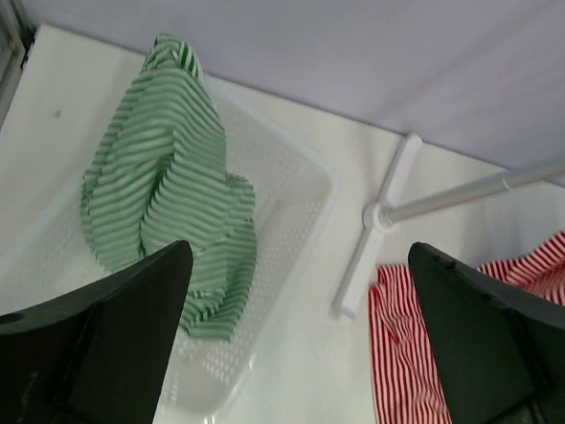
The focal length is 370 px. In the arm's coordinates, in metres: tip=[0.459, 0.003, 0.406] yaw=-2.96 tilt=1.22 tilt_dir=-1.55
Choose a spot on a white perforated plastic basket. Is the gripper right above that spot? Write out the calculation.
White perforated plastic basket: pixel (52, 261)
Going straight down, the gripper lands at: (183, 296)
Offset right in the picture ~ -0.145 m
Offset up in the picture ~ 0.028 m
Picture right, in the arm's axes = (cos(yaw), sin(yaw)) = (cos(-2.96), sin(-2.96)) = (-0.984, -0.181)
Picture up, in the arm's axes = (-sin(yaw), cos(yaw)) = (0.181, -0.984)
Move = offset right * picture right + offset up * picture up = -0.145 * (-0.984, -0.181) + 0.028 * (0.181, -0.984) = (0.148, -0.001) m
Goal = tip + move = (0.459, 0.003) + (0.148, -0.001) = (0.607, 0.002) m
Distance to move = sqrt(0.148**2 + (-0.001)**2) = 0.148 m
Lined up (within 0.02 m)? 0.148 >= 0.02, so no
